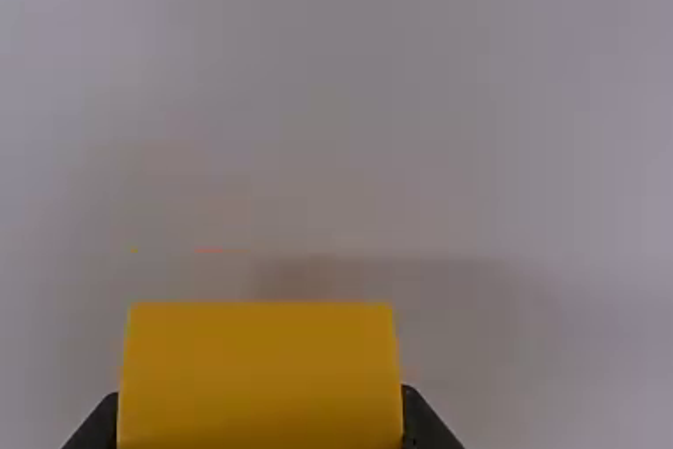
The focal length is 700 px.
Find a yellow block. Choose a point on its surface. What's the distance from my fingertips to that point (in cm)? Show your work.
Where the fingertips would meet: at (258, 430), depth ≈ 9.5 cm
Yellow block: at (260, 423), depth ≈ 7.7 cm
Ahead = object depth - fingertip depth = 7.7 - 9.5 = -1.8 cm
Right of the fingertips ≈ 0.0 cm
Down from the fingertips ≈ -0.8 cm
Total distance = √(ahead² + right² + down²) = √((-1.8)² + 0.0² + (-0.8)²) = 2.0 cm
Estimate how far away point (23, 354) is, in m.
0.11
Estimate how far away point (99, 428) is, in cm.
8.0
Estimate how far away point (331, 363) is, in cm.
8.0
